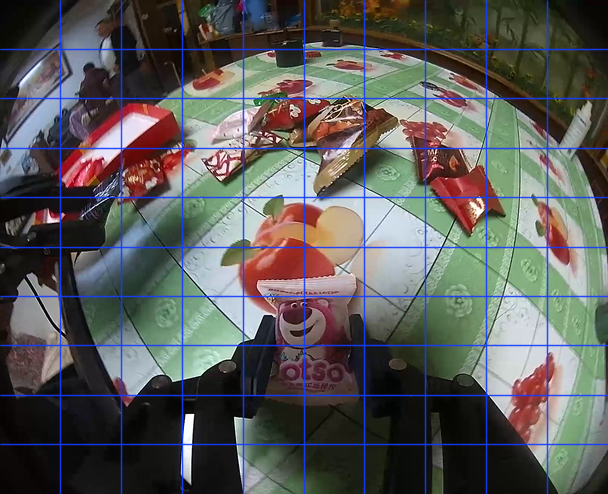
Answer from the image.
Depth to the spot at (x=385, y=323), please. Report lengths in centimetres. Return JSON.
{"value_cm": 13}
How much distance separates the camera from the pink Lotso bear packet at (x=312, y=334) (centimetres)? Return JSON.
{"value_cm": 10}
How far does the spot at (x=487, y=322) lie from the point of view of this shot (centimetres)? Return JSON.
{"value_cm": 12}
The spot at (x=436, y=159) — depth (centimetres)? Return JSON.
{"value_cm": 16}
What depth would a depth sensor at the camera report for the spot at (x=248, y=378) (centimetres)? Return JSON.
{"value_cm": 7}
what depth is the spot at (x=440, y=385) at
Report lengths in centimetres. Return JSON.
{"value_cm": 7}
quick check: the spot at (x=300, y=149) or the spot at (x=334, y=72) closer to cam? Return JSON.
{"value": "spot at (x=300, y=149)"}
